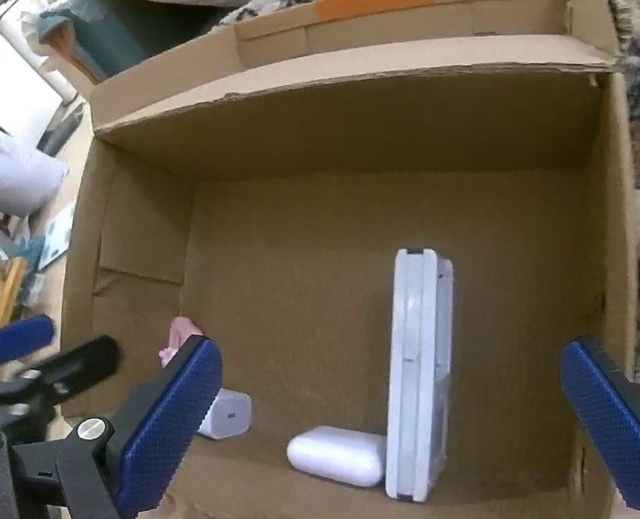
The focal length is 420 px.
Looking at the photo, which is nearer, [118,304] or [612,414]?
[612,414]

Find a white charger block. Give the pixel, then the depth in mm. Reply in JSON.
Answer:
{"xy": [225, 416], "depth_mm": 244}

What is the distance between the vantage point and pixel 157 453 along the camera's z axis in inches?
3.11

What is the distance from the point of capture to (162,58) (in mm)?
279

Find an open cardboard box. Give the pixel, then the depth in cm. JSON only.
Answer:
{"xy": [357, 70], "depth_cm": 14.9}

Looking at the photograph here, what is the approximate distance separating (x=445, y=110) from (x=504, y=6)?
16.7cm

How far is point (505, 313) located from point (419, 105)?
0.385 ft

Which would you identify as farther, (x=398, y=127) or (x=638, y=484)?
(x=398, y=127)

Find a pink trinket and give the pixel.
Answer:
[181,332]

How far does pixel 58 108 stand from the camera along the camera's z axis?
2293 mm

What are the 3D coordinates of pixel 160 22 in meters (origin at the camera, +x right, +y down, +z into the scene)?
(-0.265, -0.356, 0.543)

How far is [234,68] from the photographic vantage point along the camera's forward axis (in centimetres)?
35.3

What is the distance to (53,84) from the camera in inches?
86.73

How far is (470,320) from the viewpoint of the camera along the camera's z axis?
0.212 m

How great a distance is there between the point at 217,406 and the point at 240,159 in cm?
15.2

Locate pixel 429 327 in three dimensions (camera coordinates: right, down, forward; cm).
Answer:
(4.8, 3.1, 18.2)

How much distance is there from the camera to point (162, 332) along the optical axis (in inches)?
11.72

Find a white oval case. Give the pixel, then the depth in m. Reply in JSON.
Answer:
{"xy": [335, 456], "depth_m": 0.199}

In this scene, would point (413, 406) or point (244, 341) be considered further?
point (244, 341)

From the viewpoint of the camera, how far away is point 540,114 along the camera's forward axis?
0.144 meters

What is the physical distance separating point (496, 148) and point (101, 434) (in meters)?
0.197
